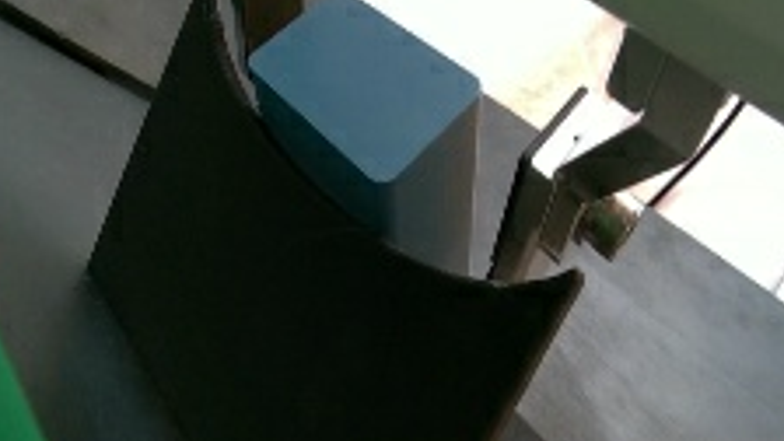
Q1. What is the longest measurement of the blue-grey block at <383, 120>? Roughly is fine.
A1. I'd put the blue-grey block at <383, 120> at 56 mm.

Q2. How far from the camera would you say the blue-grey block at <383, 120> is? Roughly is fine.
A2. Close to 116 mm.

